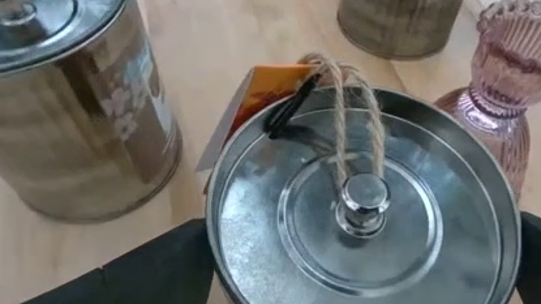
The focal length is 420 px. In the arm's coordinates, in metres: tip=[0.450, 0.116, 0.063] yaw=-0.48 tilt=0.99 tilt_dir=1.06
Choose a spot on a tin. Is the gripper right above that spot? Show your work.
Tin: pixel (364, 228)
Going straight down, the gripper lands at: (365, 230)
Error right in the image ≈ -0.001 m
Error up in the image ≈ -0.004 m
Image right, in the arm's axes = (cos(yaw), sin(yaw)) = (cos(-0.48), sin(-0.48)) = (0.887, -0.462)
Image up, in the arm's axes = (-sin(yaw), cos(yaw)) = (0.462, 0.887)
Move = error right × image right + error up × image up = -0.001 × (0.887, -0.462) + (-0.004) × (0.462, 0.887) = (-0.003, -0.003) m
New position = tip + move = (0.450, 0.116) + (-0.003, -0.003) = (0.447, 0.113) m
Length of the move = √((-0.003)² + (-0.003)²) = 0.004 m
Lined up (within 0.02 m)? 0.004 < 0.02, so yes
